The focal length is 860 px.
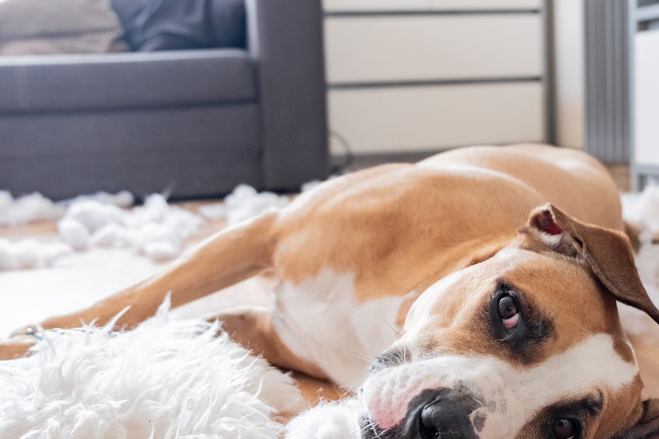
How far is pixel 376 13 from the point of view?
503 cm

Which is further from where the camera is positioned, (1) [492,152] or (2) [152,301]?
(1) [492,152]

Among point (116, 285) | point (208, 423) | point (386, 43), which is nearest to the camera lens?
point (208, 423)

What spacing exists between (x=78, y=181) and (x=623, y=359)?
3.23 m

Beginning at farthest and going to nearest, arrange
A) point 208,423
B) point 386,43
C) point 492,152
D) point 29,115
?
point 386,43 > point 29,115 > point 492,152 > point 208,423

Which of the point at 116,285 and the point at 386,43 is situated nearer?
the point at 116,285

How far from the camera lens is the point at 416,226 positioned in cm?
130

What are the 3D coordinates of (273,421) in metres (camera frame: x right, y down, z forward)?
(-0.07, 0.26, 1.14)

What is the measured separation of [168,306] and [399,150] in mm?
3858

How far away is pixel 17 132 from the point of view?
377cm

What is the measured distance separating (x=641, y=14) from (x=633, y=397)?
2.55m

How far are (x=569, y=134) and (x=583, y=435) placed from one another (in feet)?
14.9

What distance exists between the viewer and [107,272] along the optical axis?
2368 mm

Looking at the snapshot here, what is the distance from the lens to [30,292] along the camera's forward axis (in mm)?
2142

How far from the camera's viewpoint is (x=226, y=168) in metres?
3.96

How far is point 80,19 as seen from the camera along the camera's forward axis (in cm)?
436

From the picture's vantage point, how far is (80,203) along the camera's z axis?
330 centimetres

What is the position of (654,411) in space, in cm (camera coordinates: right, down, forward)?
(39, 23, 102)

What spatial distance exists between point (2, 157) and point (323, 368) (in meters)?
2.84

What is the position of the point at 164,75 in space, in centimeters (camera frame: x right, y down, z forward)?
(-71, -63, 381)

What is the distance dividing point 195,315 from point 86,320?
1.26 ft

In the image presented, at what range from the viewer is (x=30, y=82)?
3.74 metres

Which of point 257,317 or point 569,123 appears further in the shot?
point 569,123
